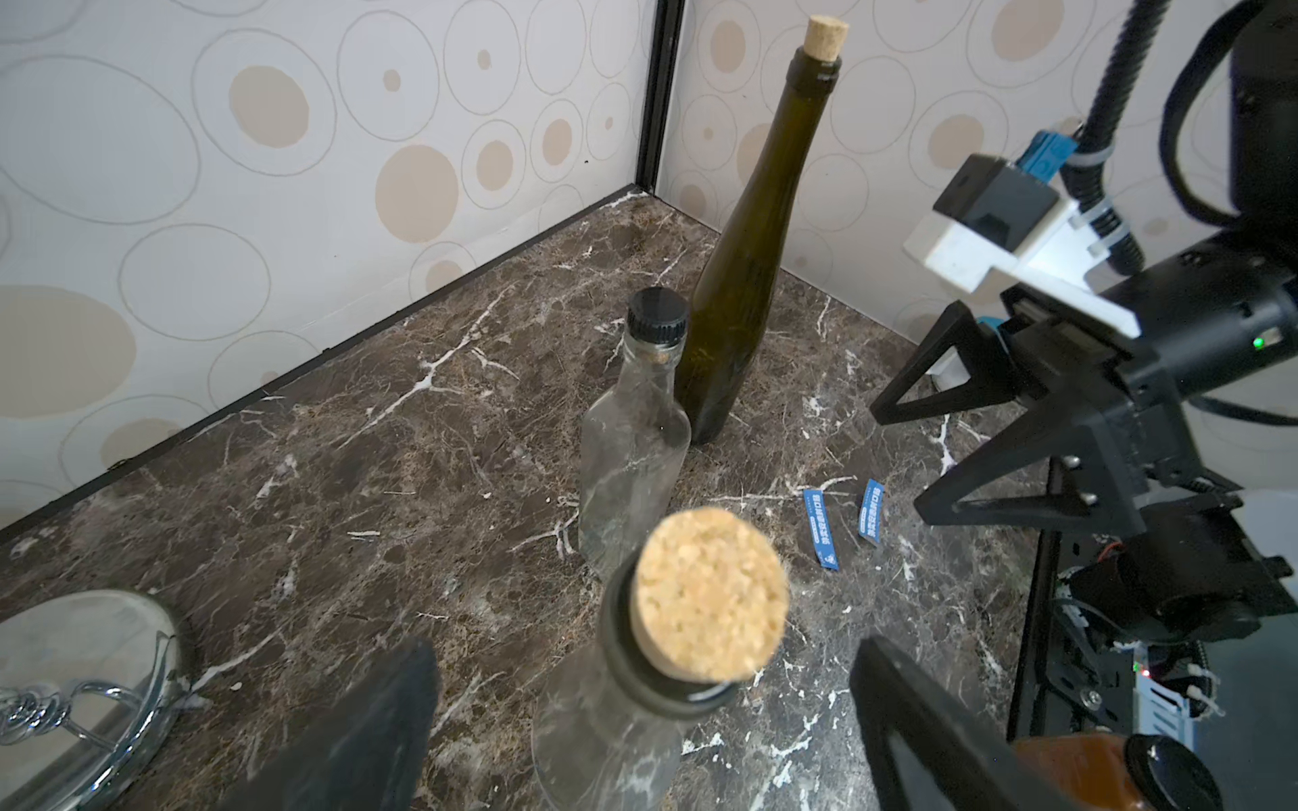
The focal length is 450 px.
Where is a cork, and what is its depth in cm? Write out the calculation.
Position in the image: (710, 586)
Endpoints: (633, 579), (786, 613)
Size in the image = √((786 - 633)² + (613 - 579)²) = 157 px
Physical size ≈ 2.2 cm
Distance = focal length · physical size / size in the image = 450 · 2.2 / 157 = 6.3 cm
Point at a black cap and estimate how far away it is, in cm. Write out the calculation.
Position in the image: (656, 311)
Endpoints: (627, 310), (687, 320)
Size in the image = √((687 - 627)² + (320 - 310)²) = 61 px
Physical size ≈ 2.7 cm
Distance = focal length · physical size / size in the image = 450 · 2.7 / 61 = 19.9 cm
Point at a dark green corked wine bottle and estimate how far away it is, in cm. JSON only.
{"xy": [737, 282], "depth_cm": 35.0}
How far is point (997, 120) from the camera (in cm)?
52.6
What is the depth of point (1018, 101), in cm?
50.7
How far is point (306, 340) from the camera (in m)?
0.504
